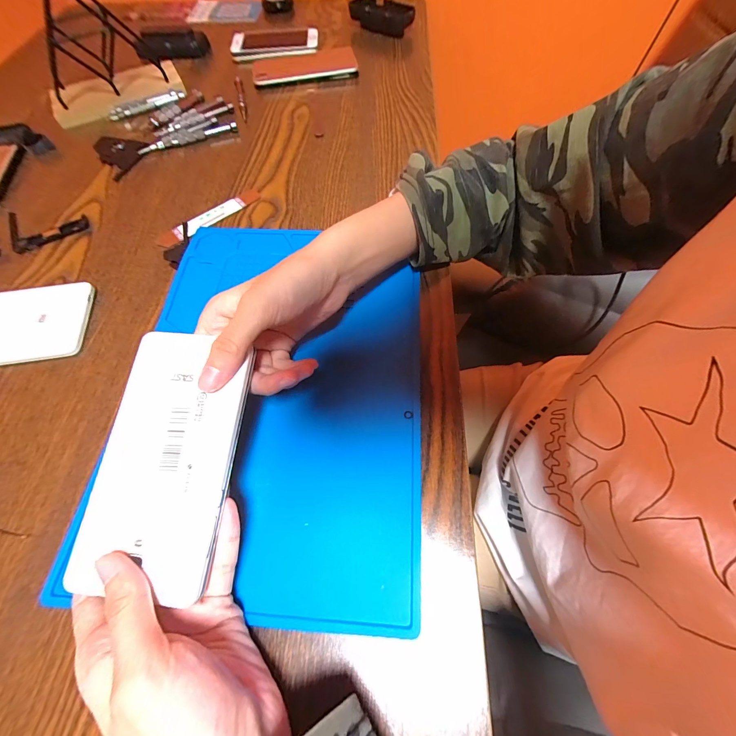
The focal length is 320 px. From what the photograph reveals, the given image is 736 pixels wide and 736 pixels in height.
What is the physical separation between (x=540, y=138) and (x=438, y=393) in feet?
0.759

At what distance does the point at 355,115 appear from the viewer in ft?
1.400

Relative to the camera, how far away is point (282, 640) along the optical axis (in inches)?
7.29

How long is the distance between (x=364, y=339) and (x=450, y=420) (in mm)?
94

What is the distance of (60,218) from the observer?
355mm

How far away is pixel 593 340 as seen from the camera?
1.776 feet

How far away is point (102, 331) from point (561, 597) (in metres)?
0.480

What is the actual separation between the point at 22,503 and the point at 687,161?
1.606ft

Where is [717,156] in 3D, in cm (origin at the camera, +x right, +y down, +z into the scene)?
(20.5, -12.4, 18.9)

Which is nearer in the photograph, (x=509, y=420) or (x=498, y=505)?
(x=498, y=505)

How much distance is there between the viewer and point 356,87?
18.52 inches

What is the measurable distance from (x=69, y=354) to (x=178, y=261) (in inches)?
4.86

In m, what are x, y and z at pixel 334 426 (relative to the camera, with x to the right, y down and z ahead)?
(-0.025, 0.043, 0.239)

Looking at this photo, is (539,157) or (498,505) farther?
(498,505)

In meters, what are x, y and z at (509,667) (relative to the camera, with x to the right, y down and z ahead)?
(0.157, 0.332, 0.357)

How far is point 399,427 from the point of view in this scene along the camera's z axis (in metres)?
0.240

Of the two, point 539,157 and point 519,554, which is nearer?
point 539,157

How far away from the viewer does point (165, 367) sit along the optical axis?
0.640 ft

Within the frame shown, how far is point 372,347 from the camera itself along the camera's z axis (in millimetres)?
263

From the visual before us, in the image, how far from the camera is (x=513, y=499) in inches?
16.65

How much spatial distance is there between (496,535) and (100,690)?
15.07 inches

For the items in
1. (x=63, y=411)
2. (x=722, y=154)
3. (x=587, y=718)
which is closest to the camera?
(x=722, y=154)

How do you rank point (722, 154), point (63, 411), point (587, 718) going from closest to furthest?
point (722, 154), point (63, 411), point (587, 718)
